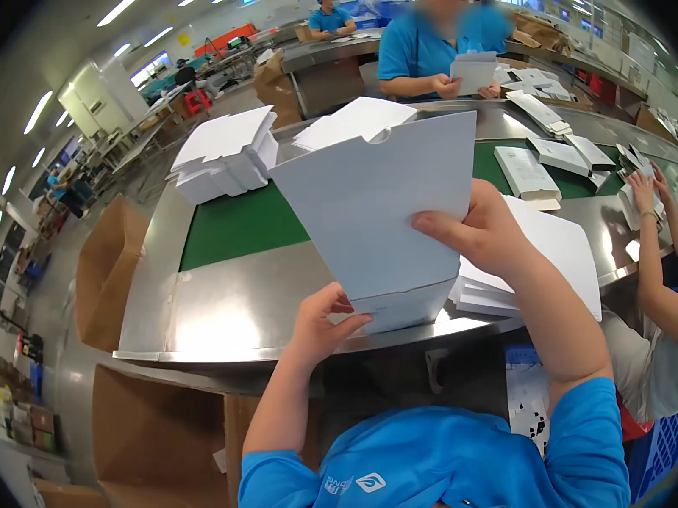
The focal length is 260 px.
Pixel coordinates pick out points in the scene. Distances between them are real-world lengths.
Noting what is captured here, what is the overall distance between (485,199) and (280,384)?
30.8 centimetres

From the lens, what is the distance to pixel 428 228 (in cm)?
17.1

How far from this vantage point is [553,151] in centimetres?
47.4

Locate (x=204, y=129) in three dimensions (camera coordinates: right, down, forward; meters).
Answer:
(-0.395, -0.376, 0.632)

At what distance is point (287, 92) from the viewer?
183.9 centimetres

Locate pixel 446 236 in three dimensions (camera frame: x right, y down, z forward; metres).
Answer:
(0.075, -0.013, 0.172)

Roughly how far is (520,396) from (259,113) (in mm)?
1313

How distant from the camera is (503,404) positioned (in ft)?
1.428

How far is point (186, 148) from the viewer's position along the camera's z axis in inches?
24.23

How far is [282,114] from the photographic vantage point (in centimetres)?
193.0

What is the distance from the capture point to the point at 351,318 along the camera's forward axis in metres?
0.308

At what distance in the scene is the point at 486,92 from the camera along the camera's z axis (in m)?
0.556

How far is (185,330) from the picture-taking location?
0.505 meters

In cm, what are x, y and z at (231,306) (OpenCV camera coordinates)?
(-23.2, 11.1, 51.6)
